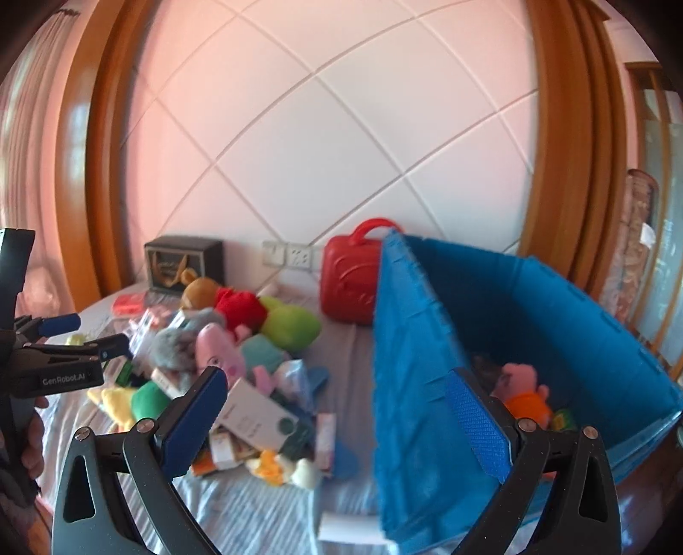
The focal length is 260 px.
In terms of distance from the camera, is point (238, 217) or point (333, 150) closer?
point (333, 150)

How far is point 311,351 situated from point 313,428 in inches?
9.89

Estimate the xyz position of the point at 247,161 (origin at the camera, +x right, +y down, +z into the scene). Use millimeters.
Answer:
(-273, -402, 707)

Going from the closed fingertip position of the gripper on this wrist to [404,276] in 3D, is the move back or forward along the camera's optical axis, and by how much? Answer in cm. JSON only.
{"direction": "forward", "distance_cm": 21.0}

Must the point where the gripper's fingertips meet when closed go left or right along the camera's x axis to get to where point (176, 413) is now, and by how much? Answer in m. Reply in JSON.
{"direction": "left", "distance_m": 0.056}

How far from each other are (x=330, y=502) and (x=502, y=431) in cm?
36.0

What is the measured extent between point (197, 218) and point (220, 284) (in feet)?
0.80

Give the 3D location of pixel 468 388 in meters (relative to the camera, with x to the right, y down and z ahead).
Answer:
(0.052, 0.038, 0.090)

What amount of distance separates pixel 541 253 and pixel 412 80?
67.9cm

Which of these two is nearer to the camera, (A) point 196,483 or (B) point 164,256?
(A) point 196,483

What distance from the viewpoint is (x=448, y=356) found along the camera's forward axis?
0.583ft

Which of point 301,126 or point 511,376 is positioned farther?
point 301,126

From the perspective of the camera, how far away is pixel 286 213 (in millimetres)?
777

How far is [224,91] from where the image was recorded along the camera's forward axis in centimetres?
60.1

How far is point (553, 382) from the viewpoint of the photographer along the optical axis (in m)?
0.38

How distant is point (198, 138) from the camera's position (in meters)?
0.67

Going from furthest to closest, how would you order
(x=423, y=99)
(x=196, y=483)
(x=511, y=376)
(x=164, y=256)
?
(x=164, y=256) → (x=423, y=99) → (x=511, y=376) → (x=196, y=483)

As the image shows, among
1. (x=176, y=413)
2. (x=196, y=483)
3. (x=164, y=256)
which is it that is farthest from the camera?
(x=164, y=256)

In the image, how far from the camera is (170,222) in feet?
2.60

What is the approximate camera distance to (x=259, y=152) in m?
0.69

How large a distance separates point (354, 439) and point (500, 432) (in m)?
0.40

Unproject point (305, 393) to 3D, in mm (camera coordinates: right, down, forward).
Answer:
(-53, 171, 419)

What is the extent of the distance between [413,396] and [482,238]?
2.492 feet

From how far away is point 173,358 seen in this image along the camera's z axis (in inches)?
13.28

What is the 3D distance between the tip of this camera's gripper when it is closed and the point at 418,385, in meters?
0.10

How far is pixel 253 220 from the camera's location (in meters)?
0.79

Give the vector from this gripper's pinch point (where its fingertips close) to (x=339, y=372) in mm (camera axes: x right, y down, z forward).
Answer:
(5, 140, 434)
